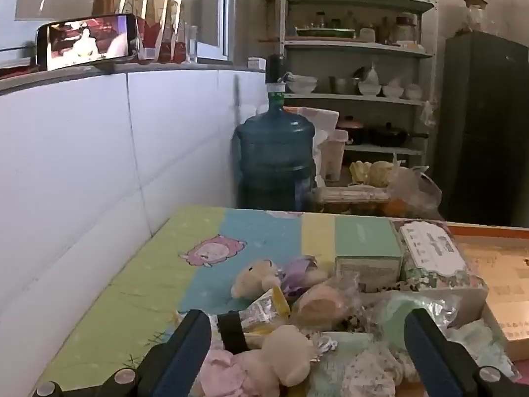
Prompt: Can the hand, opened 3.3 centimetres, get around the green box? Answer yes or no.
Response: No.

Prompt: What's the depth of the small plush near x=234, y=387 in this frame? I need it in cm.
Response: 19.2

